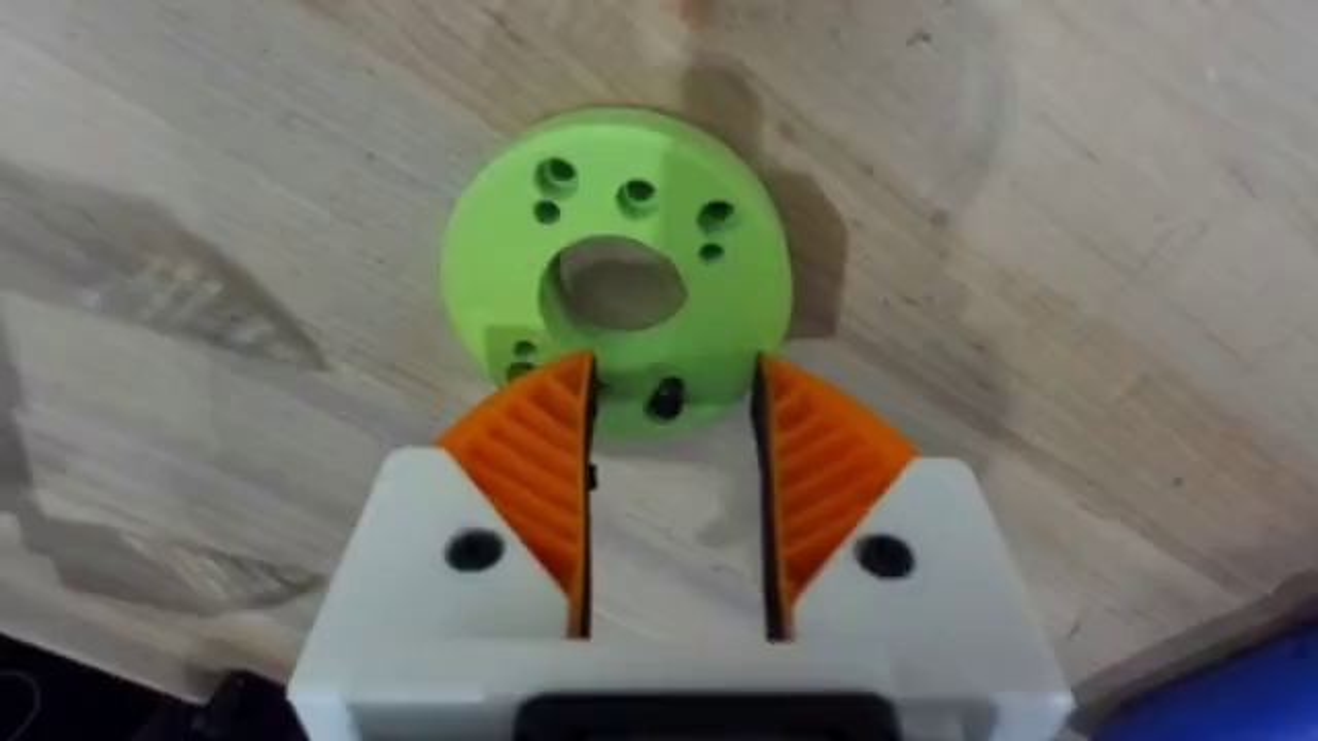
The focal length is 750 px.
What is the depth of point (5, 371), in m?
0.235
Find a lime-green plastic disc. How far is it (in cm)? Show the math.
Pixel: (557, 194)
Endpoints: (466, 192), (779, 345)
Apparent span = √((779 - 466)² + (345 - 192)²) = 348 px
True span ≈ 8.5 cm
Depth = focal length × true span / apparent span = 750 × 8.5 / 348 = 18.3 cm
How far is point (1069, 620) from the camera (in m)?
0.277
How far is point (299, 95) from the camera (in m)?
0.184
